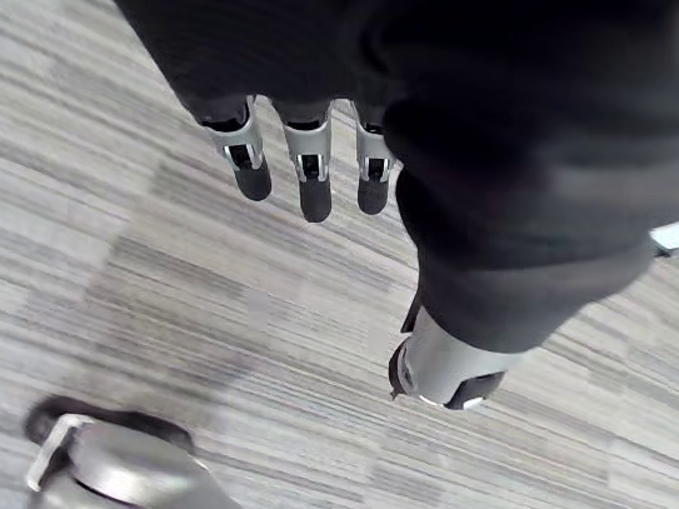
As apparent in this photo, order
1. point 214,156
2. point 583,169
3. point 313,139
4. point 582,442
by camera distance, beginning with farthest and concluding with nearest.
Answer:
point 582,442
point 214,156
point 313,139
point 583,169

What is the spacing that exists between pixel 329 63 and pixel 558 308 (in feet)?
0.22

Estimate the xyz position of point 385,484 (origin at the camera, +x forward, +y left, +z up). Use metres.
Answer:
(0.581, -0.073, -0.360)

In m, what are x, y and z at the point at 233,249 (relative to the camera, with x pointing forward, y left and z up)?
(0.566, 0.155, 0.006)

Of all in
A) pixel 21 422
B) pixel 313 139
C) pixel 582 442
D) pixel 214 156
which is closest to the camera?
pixel 313 139

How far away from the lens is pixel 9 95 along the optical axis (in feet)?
1.69

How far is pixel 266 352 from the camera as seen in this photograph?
1.830 ft

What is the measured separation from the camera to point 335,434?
22.39 inches

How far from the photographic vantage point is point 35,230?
1.633 ft

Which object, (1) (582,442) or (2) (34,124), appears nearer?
(2) (34,124)

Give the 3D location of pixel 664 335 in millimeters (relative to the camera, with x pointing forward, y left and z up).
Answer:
(816, -733, -184)

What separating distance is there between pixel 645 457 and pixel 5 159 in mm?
1221

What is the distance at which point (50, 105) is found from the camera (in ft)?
1.73

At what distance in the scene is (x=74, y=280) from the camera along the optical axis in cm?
50.1

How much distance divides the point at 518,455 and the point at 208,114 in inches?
30.54

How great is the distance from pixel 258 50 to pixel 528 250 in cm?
6.0

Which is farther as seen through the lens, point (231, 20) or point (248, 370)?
point (248, 370)

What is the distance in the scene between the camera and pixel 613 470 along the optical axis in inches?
28.58

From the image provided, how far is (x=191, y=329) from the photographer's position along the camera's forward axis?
1.750 feet

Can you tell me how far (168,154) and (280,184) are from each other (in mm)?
162

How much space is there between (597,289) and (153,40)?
9.8 cm

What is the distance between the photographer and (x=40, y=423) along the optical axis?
0.46 m
